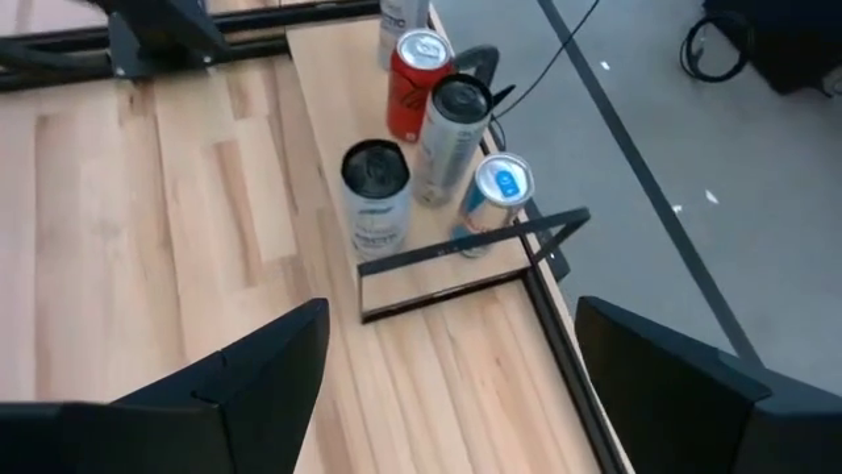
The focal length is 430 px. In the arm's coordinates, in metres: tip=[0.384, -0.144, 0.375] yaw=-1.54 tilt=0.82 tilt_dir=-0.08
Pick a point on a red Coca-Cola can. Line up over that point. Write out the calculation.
Red Coca-Cola can: pixel (422, 54)
Spot straight below the gripper: (385, 413)
Gap right in the image ≈ 0.019 m
Gap up in the image ≈ 0.321 m
Image right, in the arm's axes = (cos(yaw), sin(yaw)) = (cos(-1.54), sin(-1.54)) = (0.031, -1.000)
Image up, in the arm's axes = (-sin(yaw), cos(yaw)) = (1.000, 0.031)
Move = gap right × image right + gap up × image up = 0.019 × (0.031, -1.000) + 0.321 × (1.000, 0.031) = (0.322, -0.009) m
Goal = tip + move = (0.384, -0.144) + (0.322, -0.009) = (0.706, -0.153) m
Distance to move = √(0.322² + (-0.009)²) = 0.322 m
Lined up to begin with (within 0.02 m)? 0.322 ≥ 0.02, so no
